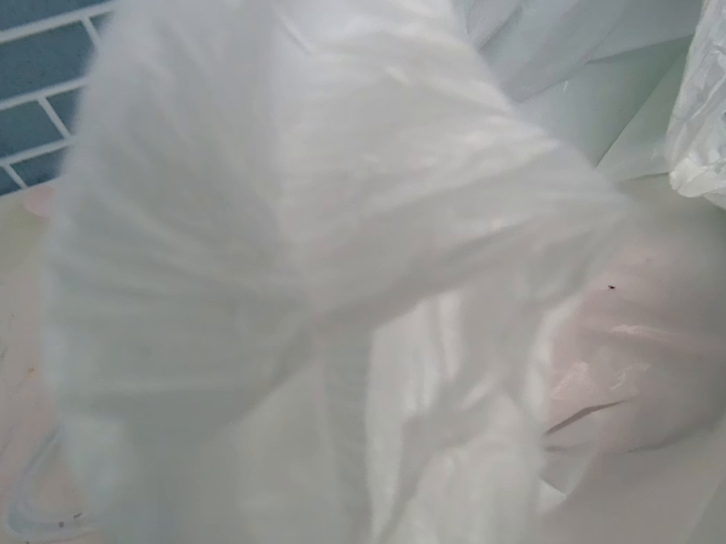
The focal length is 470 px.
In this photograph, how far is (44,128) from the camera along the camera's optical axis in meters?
0.42

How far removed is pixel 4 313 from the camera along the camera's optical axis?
0.34m

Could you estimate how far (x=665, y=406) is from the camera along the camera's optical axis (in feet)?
0.78

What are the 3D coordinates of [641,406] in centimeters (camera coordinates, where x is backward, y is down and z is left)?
(-23.9, 6.8, -14.9)

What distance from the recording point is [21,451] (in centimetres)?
27.0

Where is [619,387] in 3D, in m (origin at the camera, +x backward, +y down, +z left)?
(-0.244, 0.059, -0.139)

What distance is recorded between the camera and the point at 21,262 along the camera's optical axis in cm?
36.8

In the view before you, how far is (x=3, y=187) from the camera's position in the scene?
1.440 ft

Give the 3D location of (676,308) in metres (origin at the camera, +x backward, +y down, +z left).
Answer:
(-0.260, 0.020, -0.176)

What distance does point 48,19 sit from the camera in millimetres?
376

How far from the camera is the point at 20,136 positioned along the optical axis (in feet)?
1.37

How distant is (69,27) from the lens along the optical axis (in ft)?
1.25
